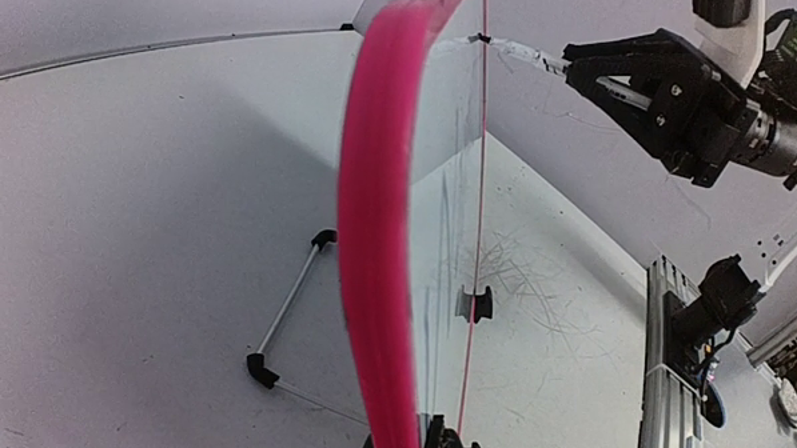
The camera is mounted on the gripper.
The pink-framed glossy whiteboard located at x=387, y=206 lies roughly 7.3 cm from the fingertips.
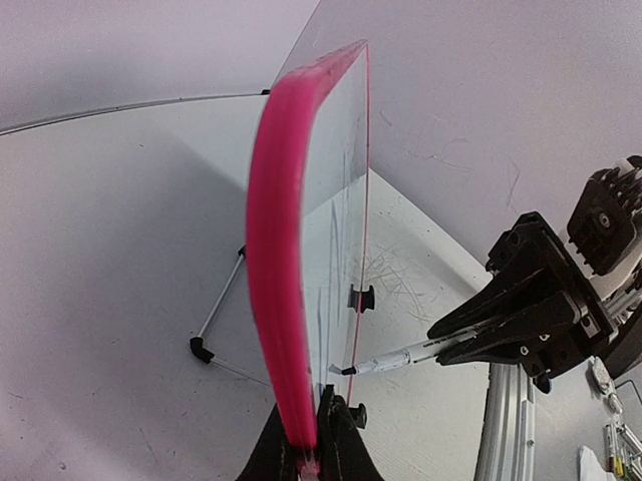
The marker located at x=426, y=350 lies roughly 8.9 cm from the fingertips.
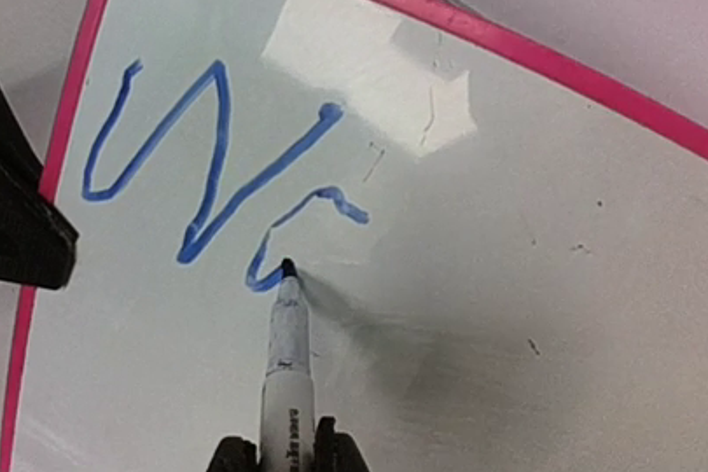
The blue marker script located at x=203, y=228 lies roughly 6.7 cm from the fingertips.
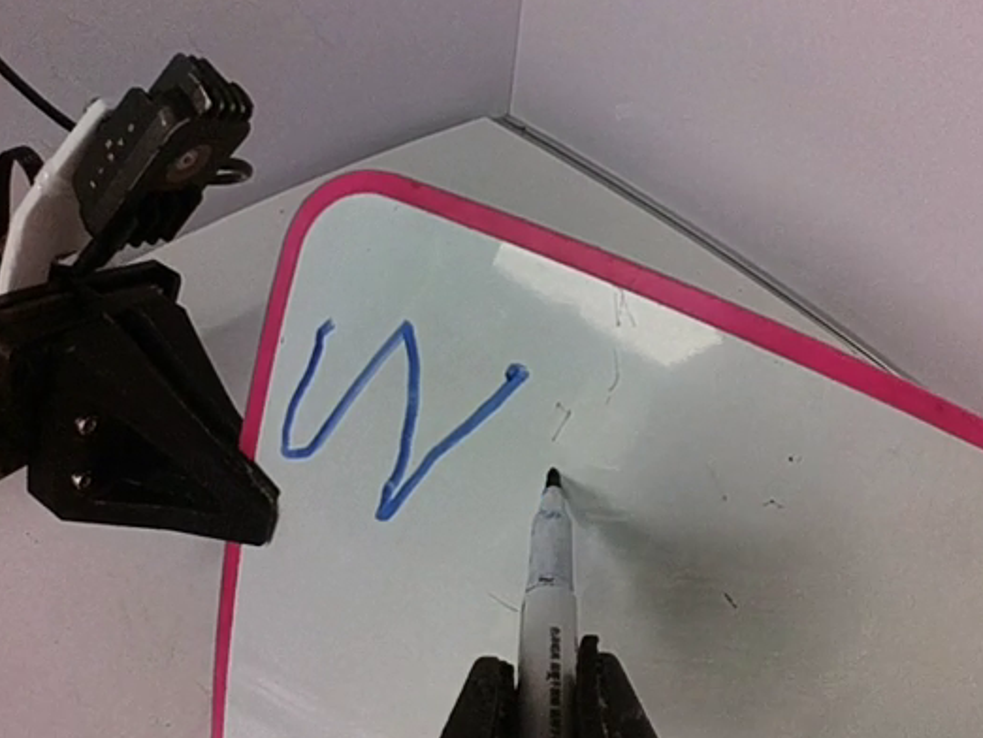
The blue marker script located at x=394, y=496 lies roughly 7.7 cm from the fingertips.
